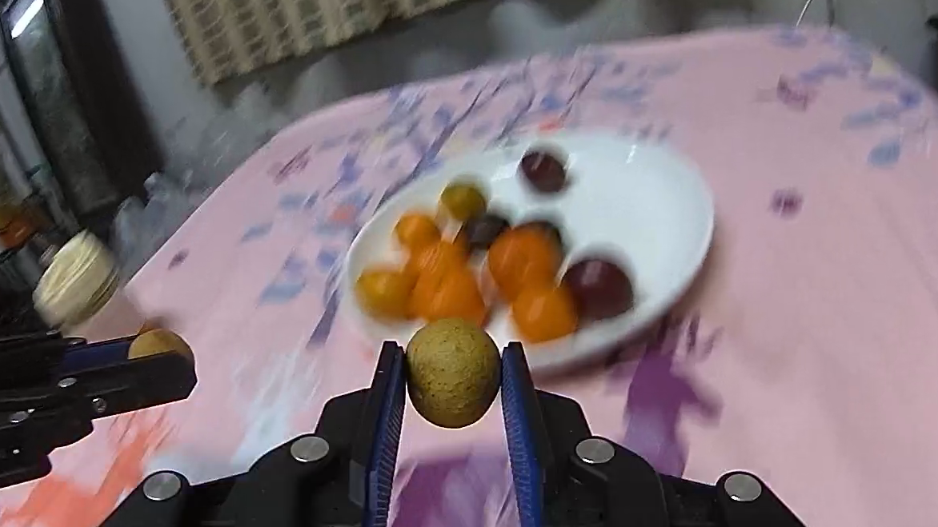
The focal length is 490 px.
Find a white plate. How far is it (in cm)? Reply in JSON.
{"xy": [639, 202], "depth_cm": 33.9}
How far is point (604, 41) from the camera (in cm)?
100.6
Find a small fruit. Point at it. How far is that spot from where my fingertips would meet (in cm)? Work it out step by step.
Where the fingertips would meet: at (457, 368), depth ≈ 12.9 cm
Small fruit: at (546, 314), depth ≈ 24.0 cm
Forward = object depth - fingertip depth = 24.0 - 12.9 = 11.1 cm
Right of the fingertips ≈ 4.5 cm
Down from the fingertips ≈ 0.4 cm
Distance = √(forward² + right² + down²) = √(11.1² + 4.5² + 0.4²) = 12.0 cm
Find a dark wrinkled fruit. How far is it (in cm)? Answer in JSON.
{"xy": [599, 285], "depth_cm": 24.5}
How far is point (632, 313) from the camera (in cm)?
22.8
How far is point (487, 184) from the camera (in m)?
0.421
